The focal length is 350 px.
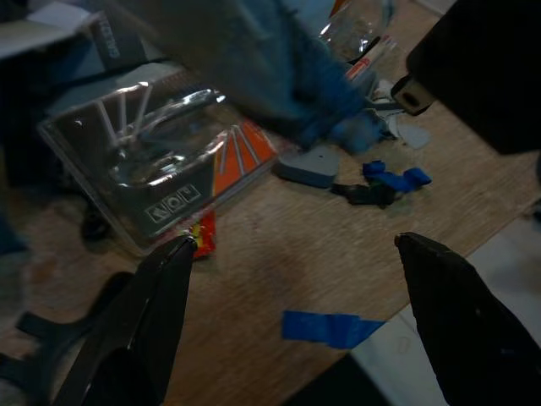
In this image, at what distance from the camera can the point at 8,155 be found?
9.21 inches

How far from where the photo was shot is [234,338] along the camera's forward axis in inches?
7.64

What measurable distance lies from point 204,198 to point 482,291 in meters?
0.186

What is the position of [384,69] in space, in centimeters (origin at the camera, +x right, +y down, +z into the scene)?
(12.5, -14.9, 39.2)

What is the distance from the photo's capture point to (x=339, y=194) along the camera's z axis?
0.270 m

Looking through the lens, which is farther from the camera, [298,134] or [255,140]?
[255,140]

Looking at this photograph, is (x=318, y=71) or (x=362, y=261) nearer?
(x=318, y=71)

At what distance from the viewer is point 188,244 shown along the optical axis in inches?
3.92

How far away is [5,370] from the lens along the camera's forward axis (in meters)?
0.163

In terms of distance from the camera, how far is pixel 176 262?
90 mm

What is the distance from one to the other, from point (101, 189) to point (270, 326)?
137mm

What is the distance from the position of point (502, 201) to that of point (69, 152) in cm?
33.9

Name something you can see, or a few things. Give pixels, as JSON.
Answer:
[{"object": "clear blister pack", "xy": [160, 178]}]

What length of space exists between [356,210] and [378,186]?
0.030 metres

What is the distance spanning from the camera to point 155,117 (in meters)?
0.247

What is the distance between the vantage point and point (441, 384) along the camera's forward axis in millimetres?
82

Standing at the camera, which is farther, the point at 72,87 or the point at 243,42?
the point at 72,87

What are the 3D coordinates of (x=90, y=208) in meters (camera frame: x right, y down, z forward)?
(-0.123, 0.006, 0.228)
